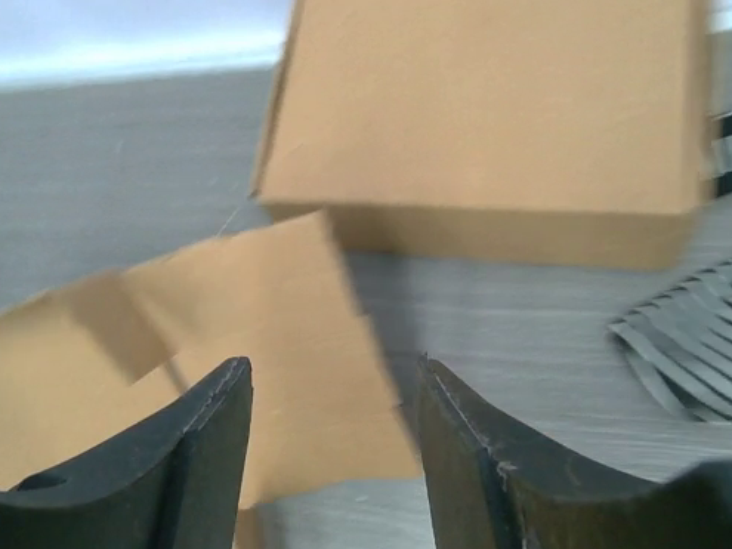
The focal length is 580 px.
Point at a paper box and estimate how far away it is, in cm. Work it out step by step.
Position in the image: (503, 105)
Endpoints: (272, 97), (708, 101)
Span in pixels = √((708 − 272)² + (101 − 97)²) = 436 px
Physical span ≈ 26.4 cm
Distance = focal length × physical span ÷ span in pixels = 580 × 26.4 ÷ 436 = 35.1 cm
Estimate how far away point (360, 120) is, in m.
0.374
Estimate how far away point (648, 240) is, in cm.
32.8
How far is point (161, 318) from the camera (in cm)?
30.3
